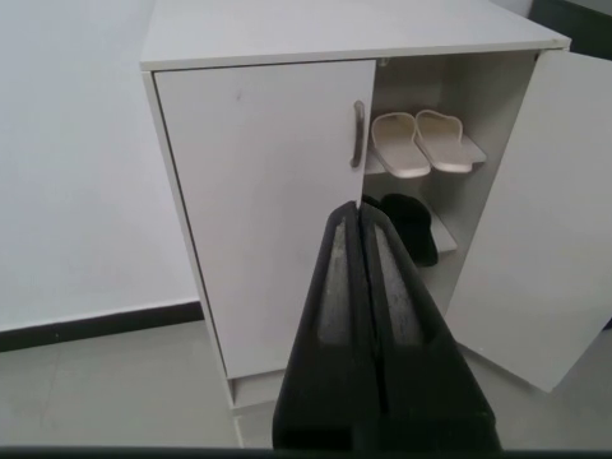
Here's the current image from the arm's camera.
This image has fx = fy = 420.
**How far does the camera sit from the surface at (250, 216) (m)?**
0.542m

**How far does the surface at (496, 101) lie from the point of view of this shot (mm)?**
610mm

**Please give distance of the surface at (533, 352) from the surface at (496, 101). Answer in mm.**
462mm

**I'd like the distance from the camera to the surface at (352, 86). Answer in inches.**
18.0in

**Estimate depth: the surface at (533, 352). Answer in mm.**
753mm

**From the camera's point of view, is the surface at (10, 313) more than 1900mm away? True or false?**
False

